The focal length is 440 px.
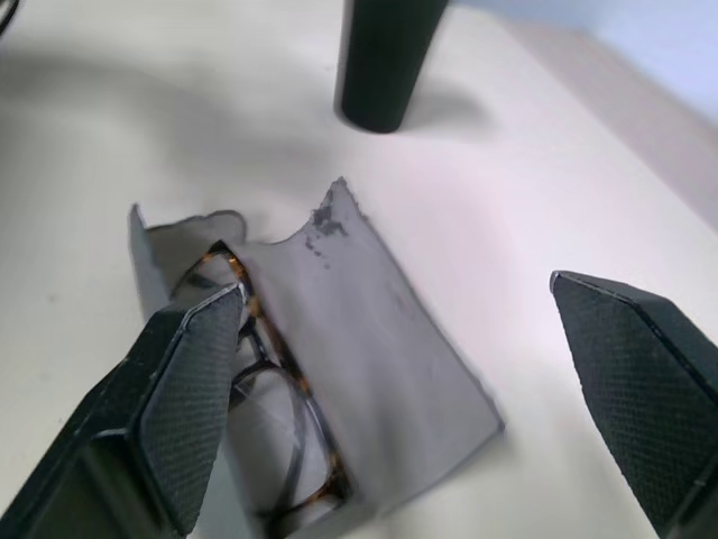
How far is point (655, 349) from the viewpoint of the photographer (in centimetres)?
6.8

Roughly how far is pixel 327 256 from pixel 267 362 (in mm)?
69

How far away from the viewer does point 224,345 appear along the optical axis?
0.292 feet

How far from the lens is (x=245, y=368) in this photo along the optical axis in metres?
0.20

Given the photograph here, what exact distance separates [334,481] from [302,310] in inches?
3.20

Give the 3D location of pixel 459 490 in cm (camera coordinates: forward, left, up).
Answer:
(17.5, -4.1, -8.8)

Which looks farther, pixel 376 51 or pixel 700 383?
pixel 376 51

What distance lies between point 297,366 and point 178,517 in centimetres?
13.6

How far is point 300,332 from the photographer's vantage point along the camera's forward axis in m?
0.21

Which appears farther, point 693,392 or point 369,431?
point 369,431

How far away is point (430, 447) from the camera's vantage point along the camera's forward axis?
184mm

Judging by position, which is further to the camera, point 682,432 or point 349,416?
point 349,416

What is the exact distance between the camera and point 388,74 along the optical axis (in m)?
0.32

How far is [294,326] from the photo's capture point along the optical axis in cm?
21.4

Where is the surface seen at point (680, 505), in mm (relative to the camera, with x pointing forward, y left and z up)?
(63, -46, -34)

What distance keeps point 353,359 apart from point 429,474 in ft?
0.19

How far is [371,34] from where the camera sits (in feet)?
0.98
